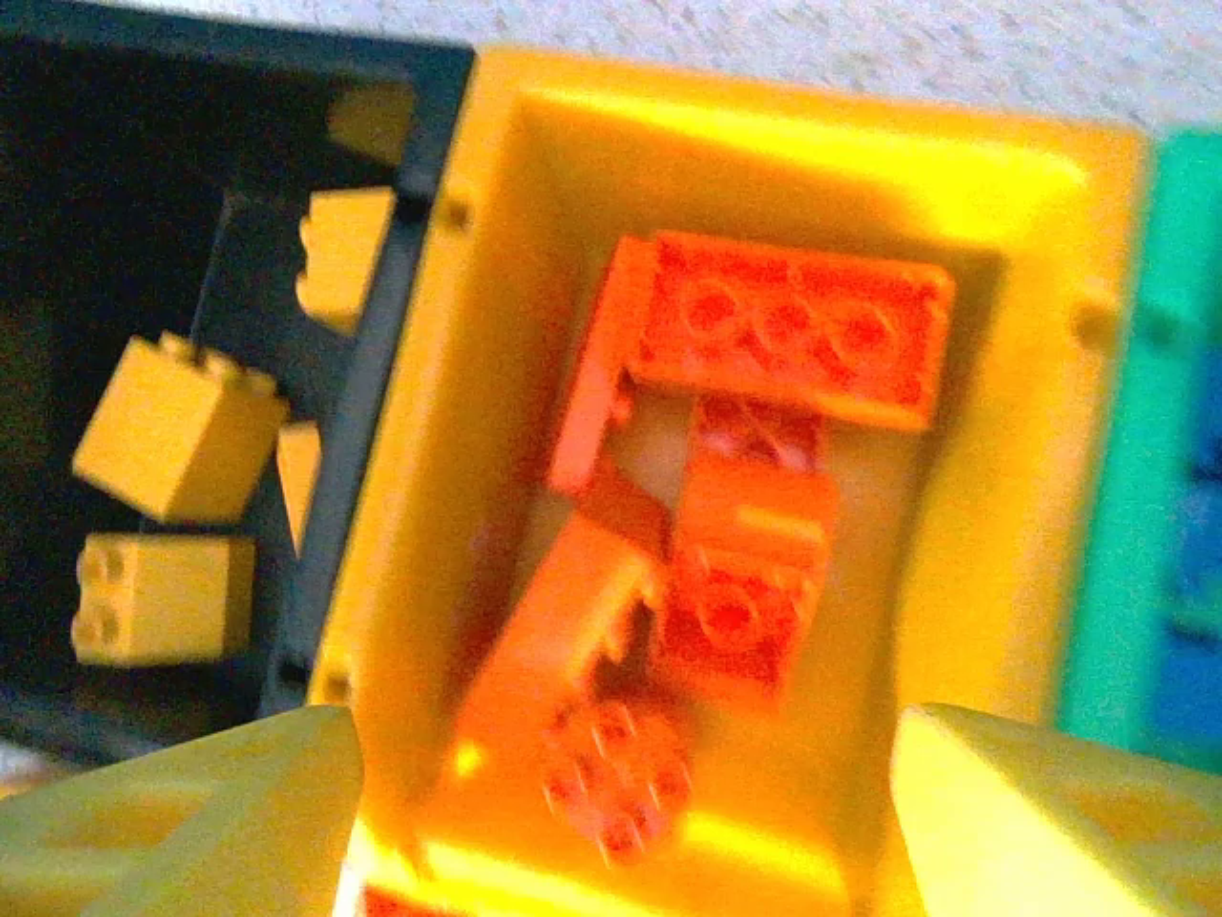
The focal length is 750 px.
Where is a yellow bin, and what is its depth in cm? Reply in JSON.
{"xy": [575, 153], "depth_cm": 15.1}
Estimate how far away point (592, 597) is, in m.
0.159
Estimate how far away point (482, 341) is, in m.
0.147
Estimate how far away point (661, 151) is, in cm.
14.5
